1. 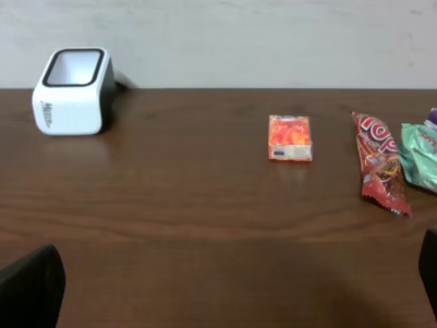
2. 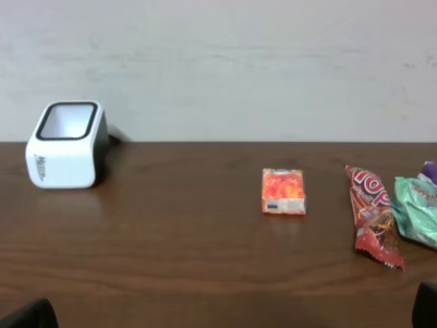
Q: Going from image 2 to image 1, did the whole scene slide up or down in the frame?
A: Up.
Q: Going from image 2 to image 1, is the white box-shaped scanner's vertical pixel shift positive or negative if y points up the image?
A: Positive.
